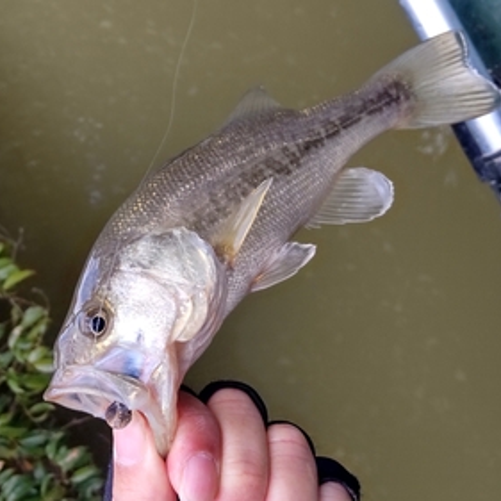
* **the fish span (mm):** 190
* **the fish real width (mm):** 56
